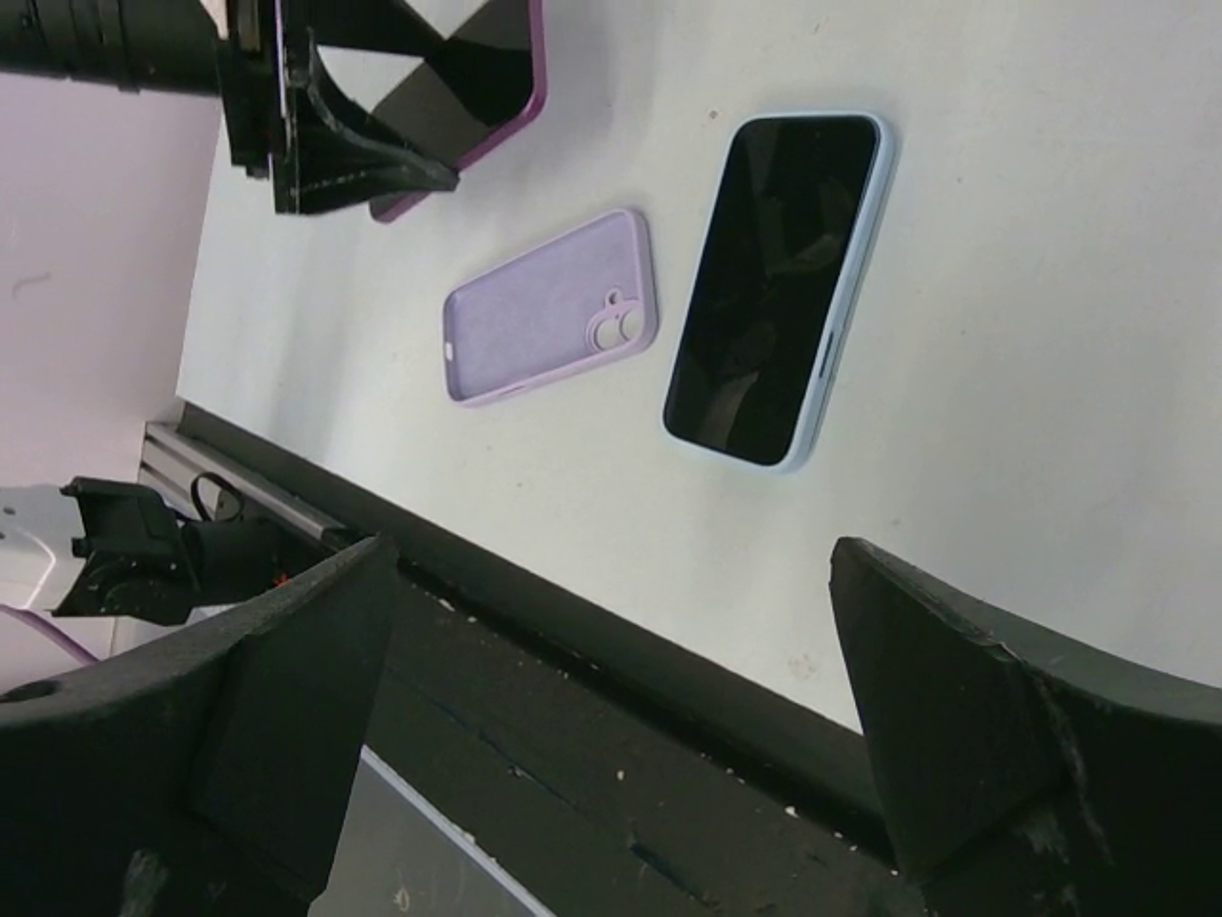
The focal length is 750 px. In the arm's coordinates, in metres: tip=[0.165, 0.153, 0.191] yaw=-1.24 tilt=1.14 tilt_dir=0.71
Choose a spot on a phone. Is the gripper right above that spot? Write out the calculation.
Phone: pixel (804, 180)
Spot straight below the gripper: (909, 547)
Offset right in the picture ≈ -0.030 m
Offset up in the picture ≈ 0.150 m
Picture right, in the arm's axes = (cos(yaw), sin(yaw)) = (cos(-1.24), sin(-1.24)) = (0.325, -0.946)
Picture up, in the arm's axes = (-sin(yaw), cos(yaw)) = (0.946, 0.325)
Move = offset right · picture right + offset up · picture up = -0.030 · (0.325, -0.946) + 0.150 · (0.946, 0.325) = (0.132, 0.077) m
Target = tip + move = (0.165, 0.153) + (0.132, 0.077) = (0.297, 0.230) m
Length of the move = √(0.132² + 0.077²) = 0.153 m
Lined up (within 0.02 m)? 0.153 ≥ 0.02, so no
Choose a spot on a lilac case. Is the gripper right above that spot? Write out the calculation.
Lilac case: pixel (566, 310)
Spot straight below the gripper: (909, 547)
Offset right in the picture ≈ -0.174 m
Offset up in the picture ≈ 0.127 m
Picture right, in the arm's axes = (cos(yaw), sin(yaw)) = (cos(-1.24), sin(-1.24)) = (0.325, -0.946)
Picture up, in the arm's axes = (-sin(yaw), cos(yaw)) = (0.946, 0.325)
Move = offset right · picture right + offset up · picture up = -0.174 · (0.325, -0.946) + 0.127 · (0.946, 0.325) = (0.064, 0.206) m
Target = tip + move = (0.165, 0.153) + (0.064, 0.206) = (0.229, 0.359) m
Length of the move = √(0.064² + 0.206²) = 0.216 m
Lined up (within 0.02 m)? 0.216 ≥ 0.02, so no
